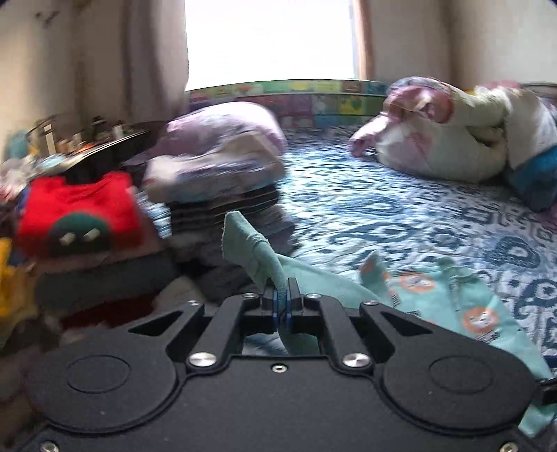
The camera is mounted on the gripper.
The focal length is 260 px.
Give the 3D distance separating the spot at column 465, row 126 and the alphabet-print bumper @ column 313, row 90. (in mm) approx. 1066 mm
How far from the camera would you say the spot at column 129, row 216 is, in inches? approx. 12.8 in
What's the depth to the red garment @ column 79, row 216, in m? approx. 0.269 m
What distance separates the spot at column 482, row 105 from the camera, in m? approx. 0.652 m
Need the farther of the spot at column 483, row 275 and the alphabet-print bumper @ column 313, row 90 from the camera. the alphabet-print bumper @ column 313, row 90
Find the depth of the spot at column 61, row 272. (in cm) approx. 25.1 cm
